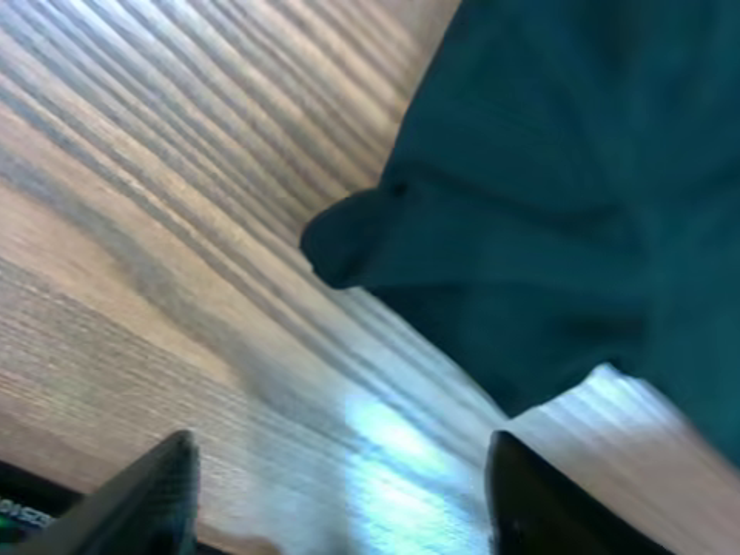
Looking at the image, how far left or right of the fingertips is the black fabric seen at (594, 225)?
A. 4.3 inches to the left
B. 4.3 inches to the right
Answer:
B. 4.3 inches to the right
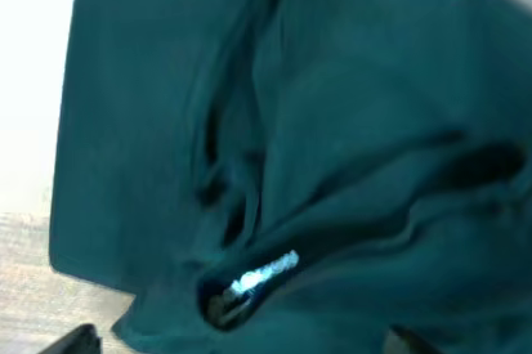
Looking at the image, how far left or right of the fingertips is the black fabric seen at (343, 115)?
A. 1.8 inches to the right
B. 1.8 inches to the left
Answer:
A. 1.8 inches to the right
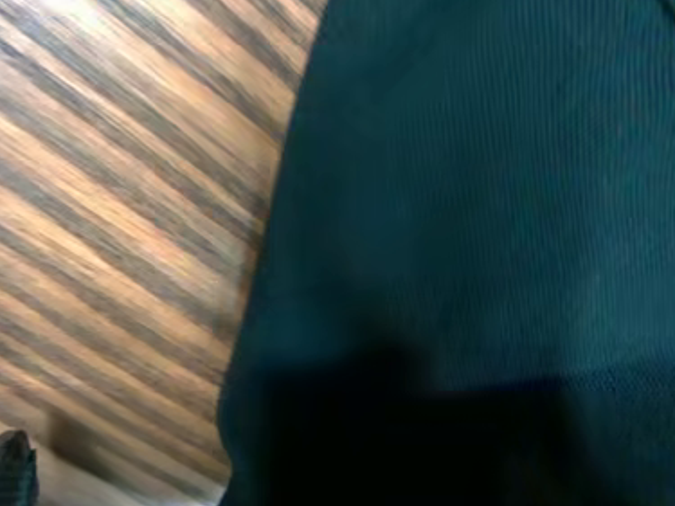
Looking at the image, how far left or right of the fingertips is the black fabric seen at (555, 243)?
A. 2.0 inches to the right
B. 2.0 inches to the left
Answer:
A. 2.0 inches to the right
